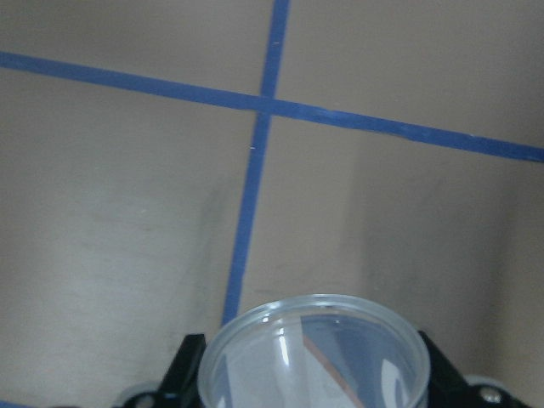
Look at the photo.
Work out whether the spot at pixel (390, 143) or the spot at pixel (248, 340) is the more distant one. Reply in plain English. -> The spot at pixel (390, 143) is farther.
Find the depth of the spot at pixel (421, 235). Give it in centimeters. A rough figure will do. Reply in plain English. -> Estimated at 25 cm.
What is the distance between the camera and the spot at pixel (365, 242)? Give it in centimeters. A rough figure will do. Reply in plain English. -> 26 cm.
